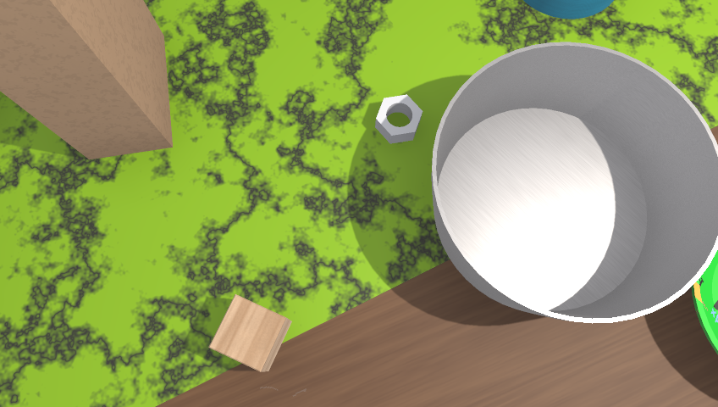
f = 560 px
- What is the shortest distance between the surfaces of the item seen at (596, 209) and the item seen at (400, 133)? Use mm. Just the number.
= 21
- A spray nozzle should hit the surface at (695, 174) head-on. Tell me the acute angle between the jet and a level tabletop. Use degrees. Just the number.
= 8
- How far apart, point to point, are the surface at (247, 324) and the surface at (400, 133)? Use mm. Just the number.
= 144
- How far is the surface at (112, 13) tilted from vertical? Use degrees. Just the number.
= 0
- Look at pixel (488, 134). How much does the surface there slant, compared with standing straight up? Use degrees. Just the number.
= 90
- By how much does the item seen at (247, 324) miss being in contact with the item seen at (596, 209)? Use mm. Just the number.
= 94
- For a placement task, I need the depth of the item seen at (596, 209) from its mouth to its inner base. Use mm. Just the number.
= 59
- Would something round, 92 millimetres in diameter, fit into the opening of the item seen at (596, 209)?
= Yes
